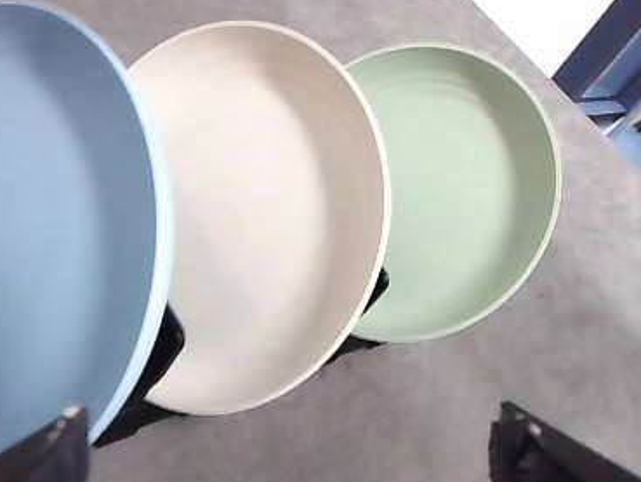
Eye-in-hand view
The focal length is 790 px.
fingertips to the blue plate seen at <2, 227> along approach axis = 22.7cm
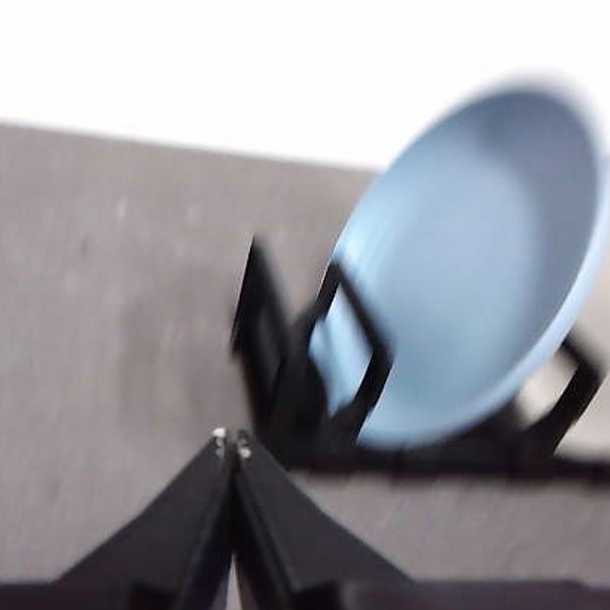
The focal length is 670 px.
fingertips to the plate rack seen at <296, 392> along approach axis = 18.3cm
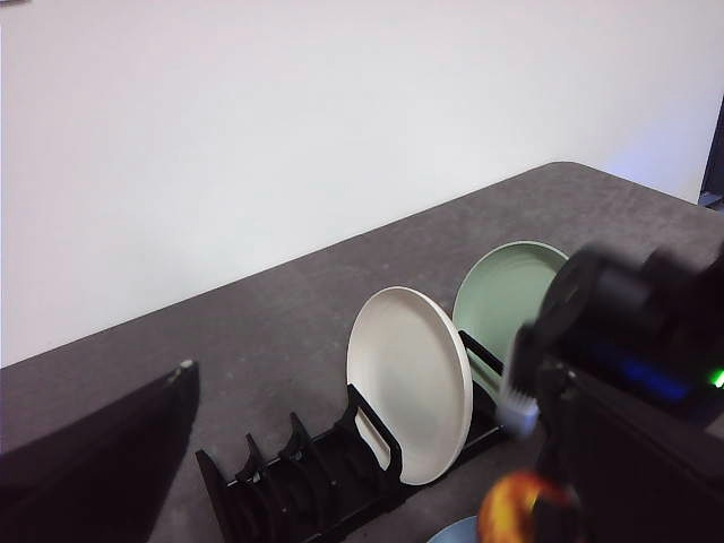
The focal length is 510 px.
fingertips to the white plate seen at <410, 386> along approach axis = 36.1cm
